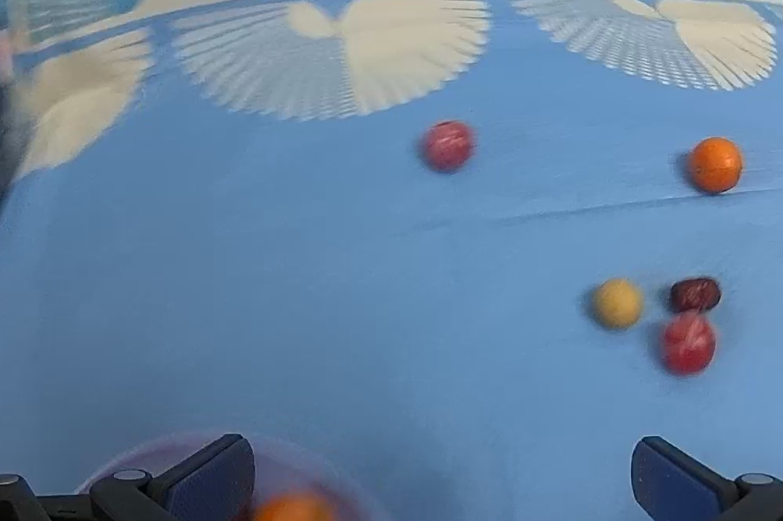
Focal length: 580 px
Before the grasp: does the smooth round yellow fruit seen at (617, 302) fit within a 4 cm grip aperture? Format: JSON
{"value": true}
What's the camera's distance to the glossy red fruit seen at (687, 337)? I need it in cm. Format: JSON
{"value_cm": 28.5}
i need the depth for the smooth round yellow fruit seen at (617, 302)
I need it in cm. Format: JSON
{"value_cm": 30.0}
